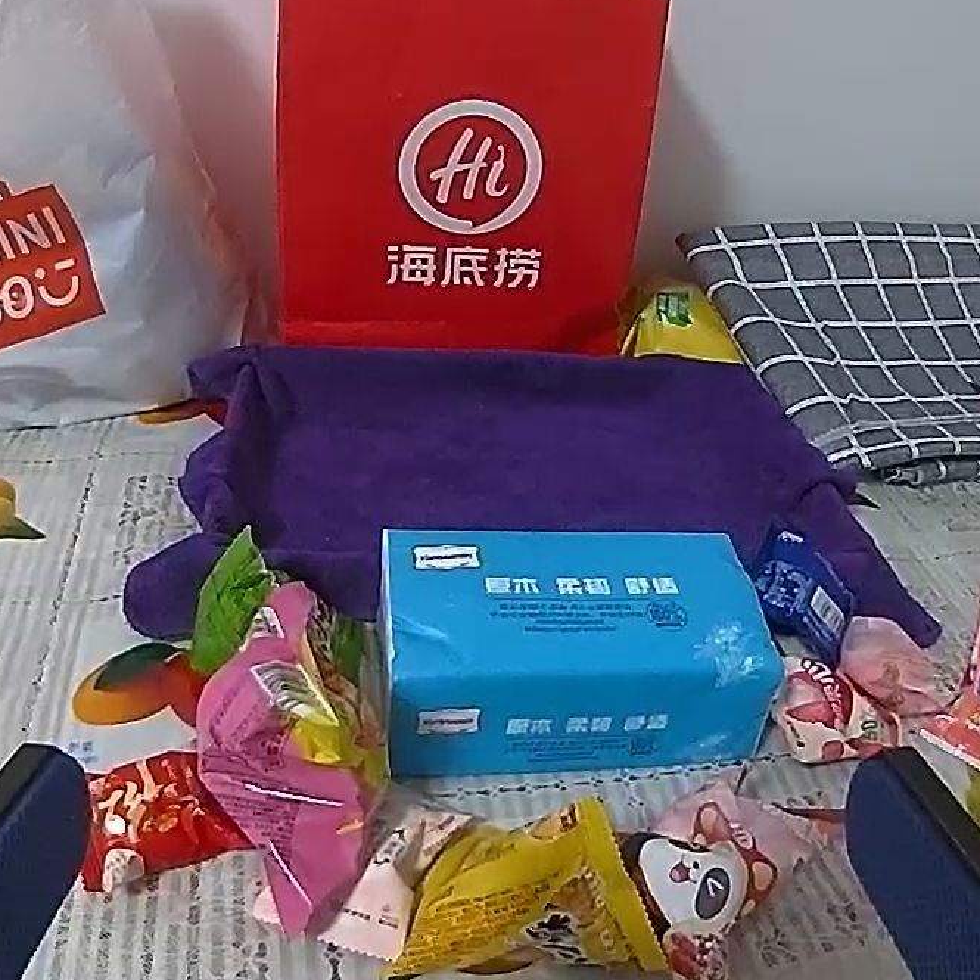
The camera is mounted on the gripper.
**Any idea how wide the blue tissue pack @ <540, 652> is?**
I'd say 9.9 centimeters.

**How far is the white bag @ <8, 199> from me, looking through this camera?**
It's 43.2 centimeters away.

